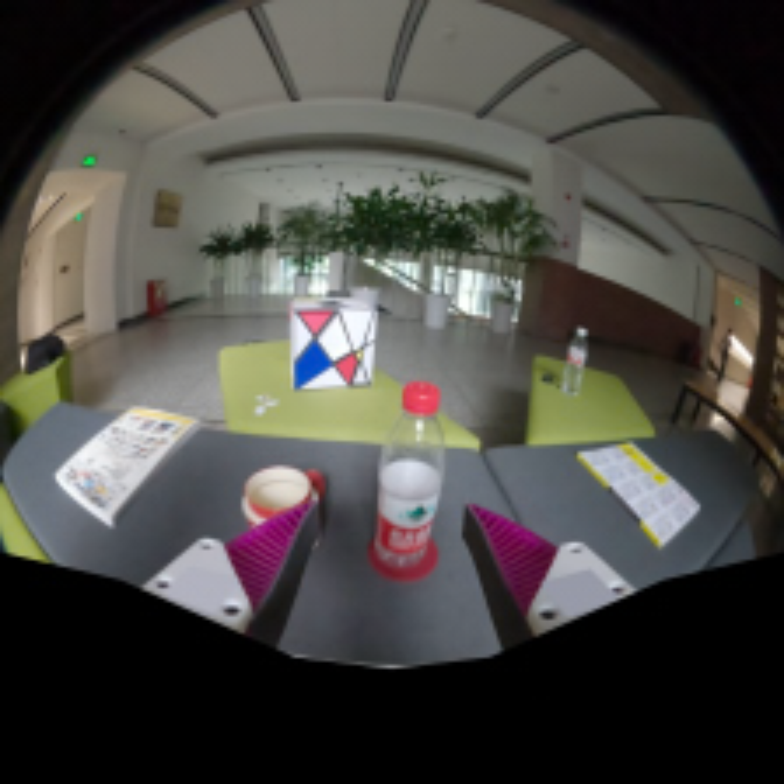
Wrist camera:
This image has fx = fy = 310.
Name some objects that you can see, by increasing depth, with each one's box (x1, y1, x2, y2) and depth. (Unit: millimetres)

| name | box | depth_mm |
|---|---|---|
| plastic bottle | [371, 382, 444, 581] | 265 |
| red coaster | [368, 539, 438, 581] | 342 |
| red cup | [242, 466, 326, 525] | 354 |
| green chair | [220, 340, 480, 452] | 670 |
| colorful geometric paper bag | [290, 298, 378, 388] | 744 |
| green chair | [525, 357, 654, 444] | 835 |
| plastic bottle | [564, 326, 588, 396] | 903 |
| green potted plant | [336, 186, 413, 304] | 3072 |
| green potted plant | [472, 189, 556, 332] | 3258 |
| green potted plant | [424, 196, 480, 329] | 3308 |
| red fire extinguisher box | [147, 280, 168, 318] | 3567 |
| green potted plant | [200, 228, 238, 298] | 4835 |
| green potted plant | [238, 224, 276, 298] | 4927 |
| green potted plant | [276, 203, 332, 298] | 5063 |

